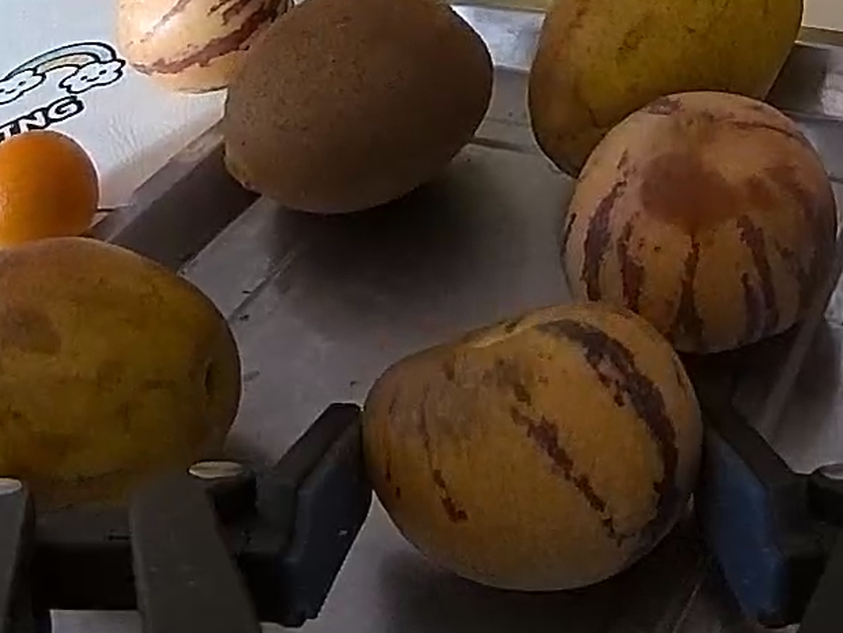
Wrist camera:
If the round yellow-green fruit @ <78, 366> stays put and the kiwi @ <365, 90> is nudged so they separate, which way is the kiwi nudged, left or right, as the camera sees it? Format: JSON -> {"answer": "right"}
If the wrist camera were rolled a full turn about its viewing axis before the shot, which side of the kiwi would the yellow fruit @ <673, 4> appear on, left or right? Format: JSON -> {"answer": "right"}
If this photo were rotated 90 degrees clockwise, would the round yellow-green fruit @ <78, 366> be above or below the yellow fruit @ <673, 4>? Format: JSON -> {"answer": "above"}
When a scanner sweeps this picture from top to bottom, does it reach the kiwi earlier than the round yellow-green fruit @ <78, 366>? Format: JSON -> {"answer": "yes"}
